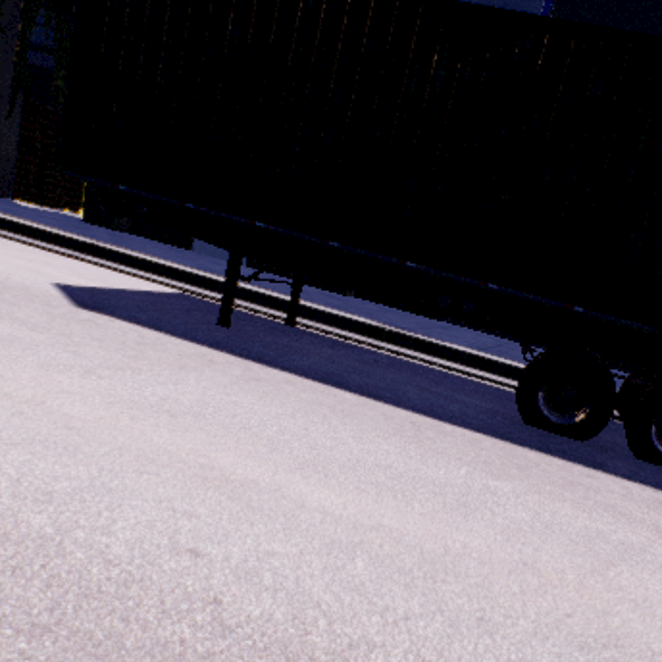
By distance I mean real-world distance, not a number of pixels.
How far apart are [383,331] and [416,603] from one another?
6.98 meters

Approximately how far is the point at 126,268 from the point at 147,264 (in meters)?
0.32

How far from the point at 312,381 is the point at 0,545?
11.6ft

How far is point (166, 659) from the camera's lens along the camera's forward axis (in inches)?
63.2

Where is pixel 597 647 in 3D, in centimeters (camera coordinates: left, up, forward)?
(-95, -114, 196)

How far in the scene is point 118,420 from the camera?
3432 millimetres

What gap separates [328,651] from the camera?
1727mm

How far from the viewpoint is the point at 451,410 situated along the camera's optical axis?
18.3ft

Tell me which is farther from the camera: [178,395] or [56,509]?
[178,395]

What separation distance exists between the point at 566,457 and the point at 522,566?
2.48 metres

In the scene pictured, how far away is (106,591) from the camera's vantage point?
1.87m

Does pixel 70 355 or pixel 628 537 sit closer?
pixel 628 537

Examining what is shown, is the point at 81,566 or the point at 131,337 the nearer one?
the point at 81,566

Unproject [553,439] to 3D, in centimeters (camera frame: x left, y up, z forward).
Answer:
(-203, -100, 530)

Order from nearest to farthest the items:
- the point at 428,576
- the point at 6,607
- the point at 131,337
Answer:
the point at 6,607
the point at 428,576
the point at 131,337

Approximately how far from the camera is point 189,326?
6887 millimetres

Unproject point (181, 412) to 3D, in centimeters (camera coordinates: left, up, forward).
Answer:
(85, -51, 380)

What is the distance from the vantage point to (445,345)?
339 inches

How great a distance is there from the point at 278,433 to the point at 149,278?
680 cm

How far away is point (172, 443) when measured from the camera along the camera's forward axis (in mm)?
3241

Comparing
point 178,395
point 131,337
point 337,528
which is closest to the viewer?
point 337,528

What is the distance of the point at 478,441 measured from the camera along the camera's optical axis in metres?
4.62

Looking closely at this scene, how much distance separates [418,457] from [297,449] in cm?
83
